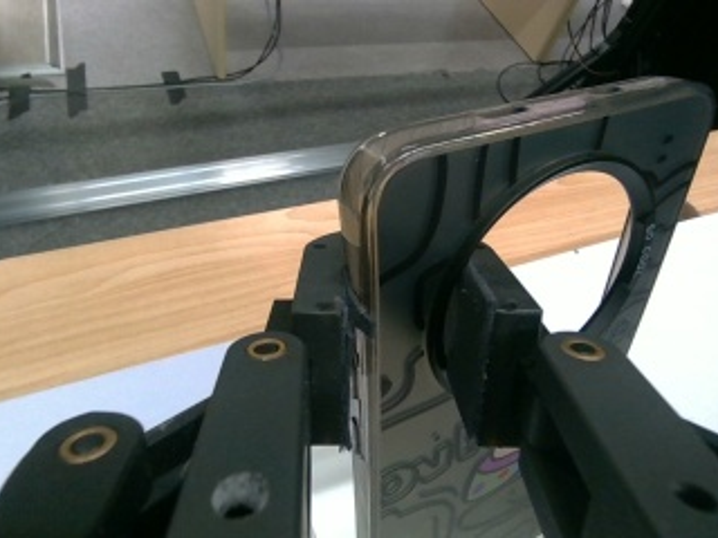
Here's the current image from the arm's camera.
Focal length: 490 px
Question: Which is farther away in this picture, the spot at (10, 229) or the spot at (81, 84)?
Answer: the spot at (81, 84)

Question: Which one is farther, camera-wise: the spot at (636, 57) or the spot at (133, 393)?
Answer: the spot at (636, 57)

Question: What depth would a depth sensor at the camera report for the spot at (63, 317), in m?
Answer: roughly 0.284 metres

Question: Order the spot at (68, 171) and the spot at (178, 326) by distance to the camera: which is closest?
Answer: the spot at (178, 326)

